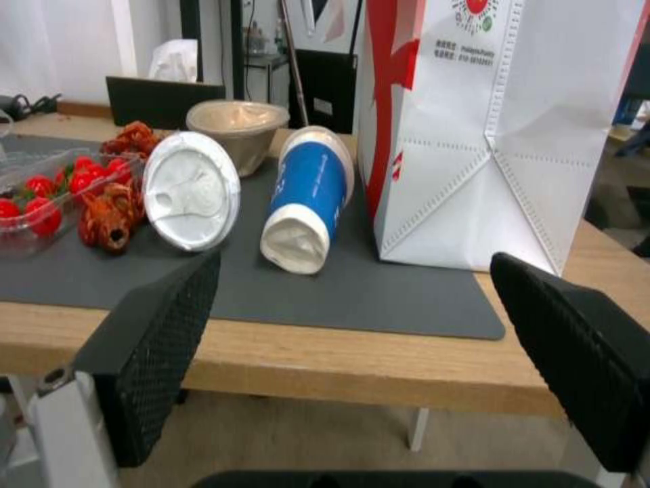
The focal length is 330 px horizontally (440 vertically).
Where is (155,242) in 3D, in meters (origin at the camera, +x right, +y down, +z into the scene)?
(-0.177, 0.000, 0.339)

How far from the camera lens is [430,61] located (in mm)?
275

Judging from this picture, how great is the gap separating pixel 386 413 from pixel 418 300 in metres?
1.03

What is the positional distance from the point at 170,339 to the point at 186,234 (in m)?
0.24

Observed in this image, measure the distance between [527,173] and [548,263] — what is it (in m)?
0.07

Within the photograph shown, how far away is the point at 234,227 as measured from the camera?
0.38m

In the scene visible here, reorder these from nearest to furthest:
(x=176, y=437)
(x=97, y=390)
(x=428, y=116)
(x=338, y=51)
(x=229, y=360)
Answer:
(x=97, y=390)
(x=229, y=360)
(x=428, y=116)
(x=176, y=437)
(x=338, y=51)

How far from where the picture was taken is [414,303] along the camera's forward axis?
28.7 cm

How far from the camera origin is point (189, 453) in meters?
1.05

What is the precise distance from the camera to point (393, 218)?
1.032ft

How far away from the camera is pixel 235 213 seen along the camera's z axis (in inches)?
13.13

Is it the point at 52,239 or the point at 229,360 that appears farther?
the point at 52,239

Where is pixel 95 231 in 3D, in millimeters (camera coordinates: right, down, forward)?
(-225, -8, 318)

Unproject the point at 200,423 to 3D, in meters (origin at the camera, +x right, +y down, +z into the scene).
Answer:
(-0.431, 0.467, 1.125)

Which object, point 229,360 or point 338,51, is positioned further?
point 338,51

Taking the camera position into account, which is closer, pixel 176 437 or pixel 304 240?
pixel 304 240

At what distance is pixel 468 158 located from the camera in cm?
30.0

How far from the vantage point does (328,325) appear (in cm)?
25.9

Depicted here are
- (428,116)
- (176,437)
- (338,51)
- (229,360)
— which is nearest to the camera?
(229,360)

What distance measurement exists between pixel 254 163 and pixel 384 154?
0.829 ft

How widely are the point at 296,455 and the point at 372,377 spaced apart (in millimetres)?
965

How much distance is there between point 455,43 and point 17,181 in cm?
49.8

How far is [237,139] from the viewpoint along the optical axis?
17.96 inches
